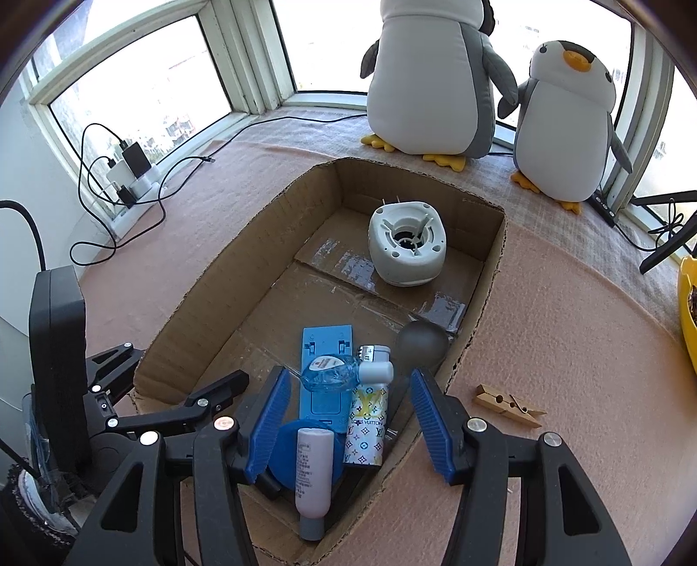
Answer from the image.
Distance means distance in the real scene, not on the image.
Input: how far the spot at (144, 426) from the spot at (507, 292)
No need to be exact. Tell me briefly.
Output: I'd say 28 cm.
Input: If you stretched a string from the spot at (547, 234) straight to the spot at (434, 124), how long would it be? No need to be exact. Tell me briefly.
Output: approx 18 cm
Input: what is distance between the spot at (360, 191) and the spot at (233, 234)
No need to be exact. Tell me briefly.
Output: It comes to 15 cm.
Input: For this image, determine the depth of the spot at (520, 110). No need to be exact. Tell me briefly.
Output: About 21 cm from the camera.
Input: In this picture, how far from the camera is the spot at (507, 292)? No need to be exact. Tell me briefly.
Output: Depth: 20 cm.
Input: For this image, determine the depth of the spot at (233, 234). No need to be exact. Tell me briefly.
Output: About 28 cm from the camera.
